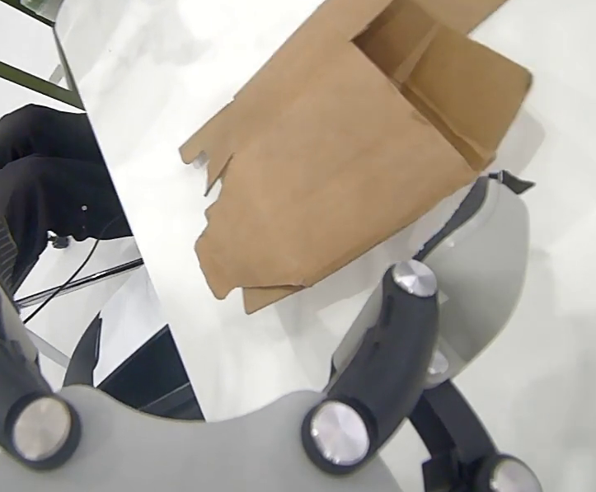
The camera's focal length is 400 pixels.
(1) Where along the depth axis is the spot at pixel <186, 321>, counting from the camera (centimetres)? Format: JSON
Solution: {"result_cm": 28.6}
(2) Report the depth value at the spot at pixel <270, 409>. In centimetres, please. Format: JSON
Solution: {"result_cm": 6.9}
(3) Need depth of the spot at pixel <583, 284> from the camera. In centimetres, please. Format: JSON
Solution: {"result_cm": 17.5}
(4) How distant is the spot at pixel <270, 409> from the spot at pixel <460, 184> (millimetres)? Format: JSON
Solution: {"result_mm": 119}
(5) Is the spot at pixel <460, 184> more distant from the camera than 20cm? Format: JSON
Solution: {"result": false}
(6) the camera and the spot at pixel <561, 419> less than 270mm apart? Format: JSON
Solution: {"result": true}
